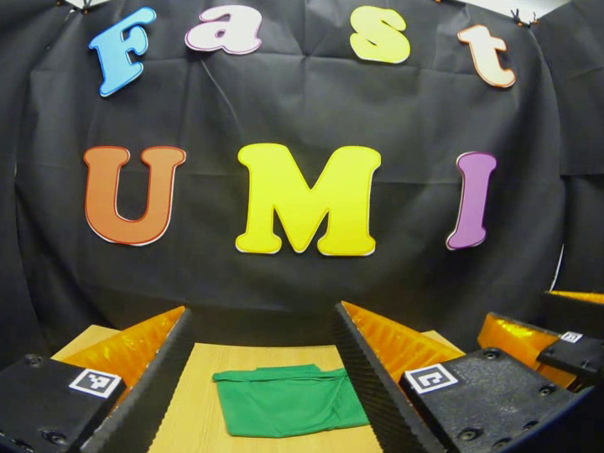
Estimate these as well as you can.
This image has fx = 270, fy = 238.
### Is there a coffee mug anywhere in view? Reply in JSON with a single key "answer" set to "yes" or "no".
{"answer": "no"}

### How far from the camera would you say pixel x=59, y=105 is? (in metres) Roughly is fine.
0.41 metres.

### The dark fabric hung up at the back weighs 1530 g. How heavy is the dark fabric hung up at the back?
1530 g

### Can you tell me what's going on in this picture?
Black and orange gripper fingers reach toward a folded green cloth on a light wooden table, in front of a black backdrop with colorful letters spelling "Fast UMI".

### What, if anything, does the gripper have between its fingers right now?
Nothing, it isn't holding anything

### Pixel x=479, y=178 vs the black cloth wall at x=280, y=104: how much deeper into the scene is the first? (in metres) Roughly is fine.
0.10 metres.

